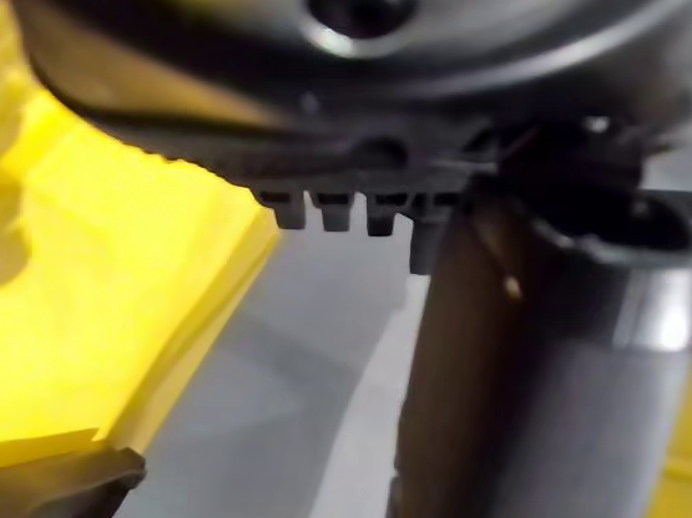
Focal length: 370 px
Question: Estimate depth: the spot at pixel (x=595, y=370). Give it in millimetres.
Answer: 45

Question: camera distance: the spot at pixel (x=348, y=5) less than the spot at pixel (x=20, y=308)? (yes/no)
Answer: Yes.

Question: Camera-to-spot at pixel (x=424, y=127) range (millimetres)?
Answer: 53

